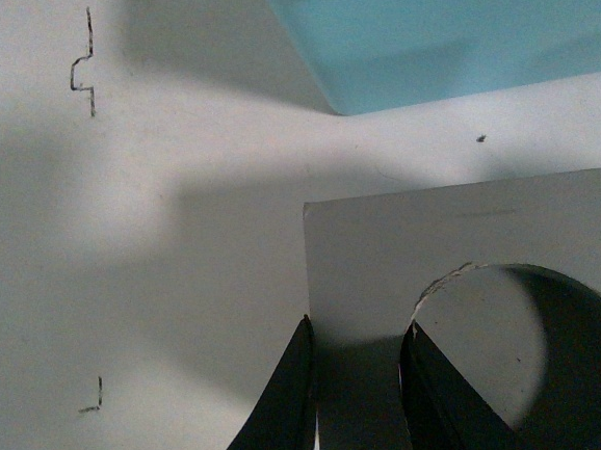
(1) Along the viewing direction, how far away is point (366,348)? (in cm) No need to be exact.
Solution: 9
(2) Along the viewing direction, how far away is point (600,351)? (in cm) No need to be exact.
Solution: 10
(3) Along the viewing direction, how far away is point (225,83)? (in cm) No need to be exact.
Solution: 22
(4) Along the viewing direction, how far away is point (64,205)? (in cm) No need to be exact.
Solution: 23
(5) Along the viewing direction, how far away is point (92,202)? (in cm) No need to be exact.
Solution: 22
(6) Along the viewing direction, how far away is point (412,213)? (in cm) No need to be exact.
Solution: 10
